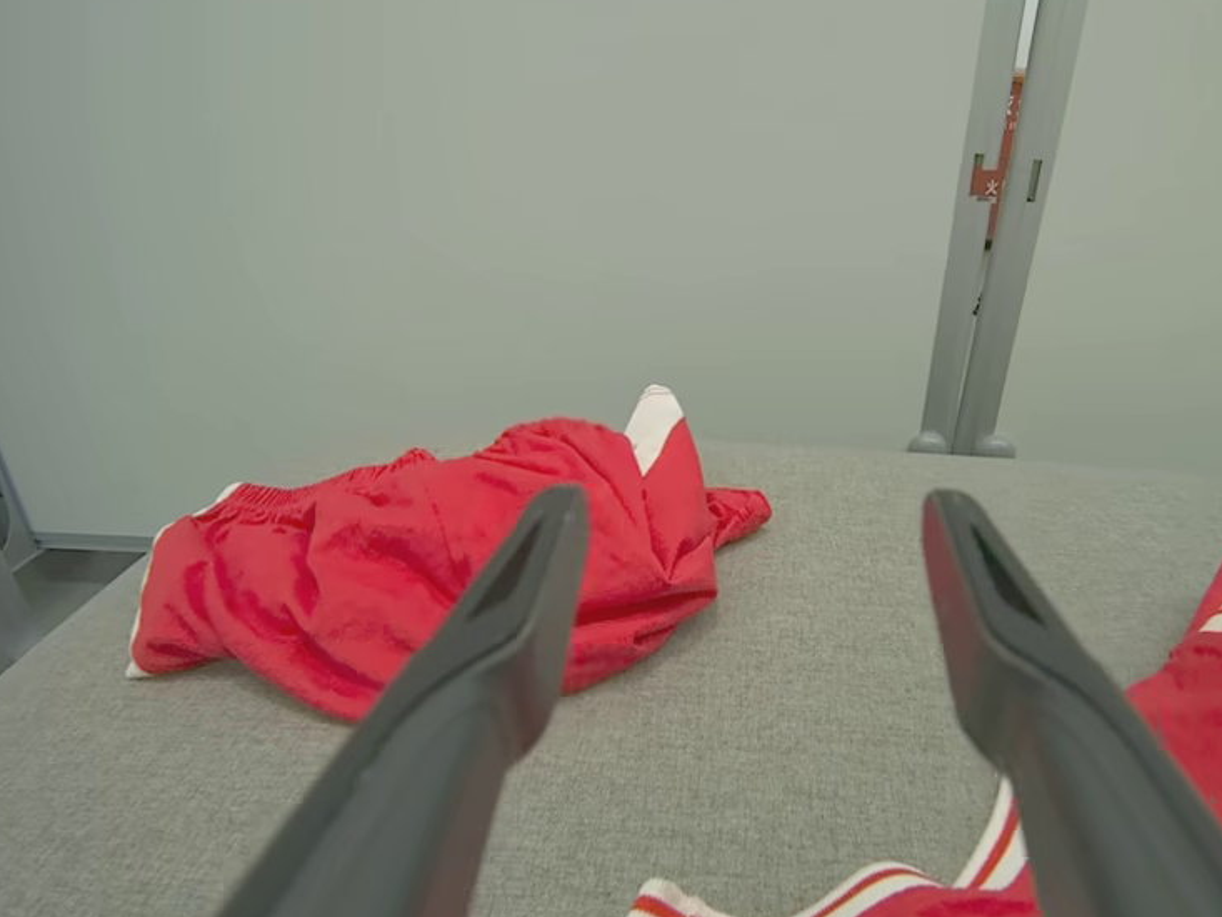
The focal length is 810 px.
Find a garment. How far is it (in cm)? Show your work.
Location: (304, 577)
Endpoints: (130, 653), (767, 502)
Size in pixels = sqrt((767 - 130)^2 + (653 - 502)^2) = 655 px
Actual size: about 25.3 cm
Distance = focal length * actual size / size in pixels = 810 * 25.3 / 655 = 31.3 cm
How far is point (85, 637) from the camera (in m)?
0.326
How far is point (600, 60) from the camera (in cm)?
65.3
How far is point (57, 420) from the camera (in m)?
0.802
